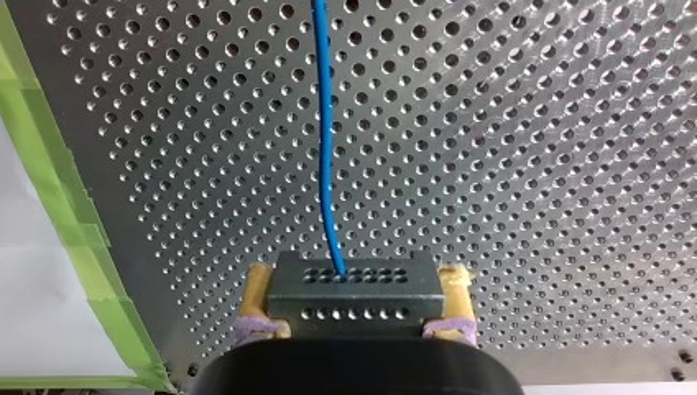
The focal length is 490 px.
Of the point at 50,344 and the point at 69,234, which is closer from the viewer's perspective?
the point at 69,234

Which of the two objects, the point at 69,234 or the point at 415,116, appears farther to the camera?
the point at 69,234

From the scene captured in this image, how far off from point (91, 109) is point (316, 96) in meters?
0.161

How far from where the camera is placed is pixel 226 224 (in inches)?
16.16

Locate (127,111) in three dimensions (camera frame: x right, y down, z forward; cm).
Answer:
(-15.7, -7.1, 35.0)

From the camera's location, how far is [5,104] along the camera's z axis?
13.89 inches

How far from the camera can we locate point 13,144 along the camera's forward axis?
373 mm

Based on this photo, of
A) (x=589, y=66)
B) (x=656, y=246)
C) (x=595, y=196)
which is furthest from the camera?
(x=656, y=246)

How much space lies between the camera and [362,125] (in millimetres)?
352

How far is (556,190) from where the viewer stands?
1.224ft

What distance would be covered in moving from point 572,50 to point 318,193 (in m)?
0.200

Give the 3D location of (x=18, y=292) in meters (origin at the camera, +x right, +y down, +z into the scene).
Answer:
(-0.320, 0.078, 0.478)

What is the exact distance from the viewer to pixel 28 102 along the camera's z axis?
0.351 meters

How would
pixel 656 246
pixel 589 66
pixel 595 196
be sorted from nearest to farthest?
pixel 589 66, pixel 595 196, pixel 656 246

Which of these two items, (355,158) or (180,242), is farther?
(180,242)

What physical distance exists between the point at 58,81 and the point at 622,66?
0.373m

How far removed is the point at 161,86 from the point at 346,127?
0.128 meters

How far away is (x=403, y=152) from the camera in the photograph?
36.0 centimetres

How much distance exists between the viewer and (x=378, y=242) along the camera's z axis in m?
0.413

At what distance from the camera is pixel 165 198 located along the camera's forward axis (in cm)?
39.5

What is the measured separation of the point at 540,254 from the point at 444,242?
80 millimetres

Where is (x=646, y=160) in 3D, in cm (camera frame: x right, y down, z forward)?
(21.1, -3.6, 35.5)

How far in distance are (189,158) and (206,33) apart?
9.7cm
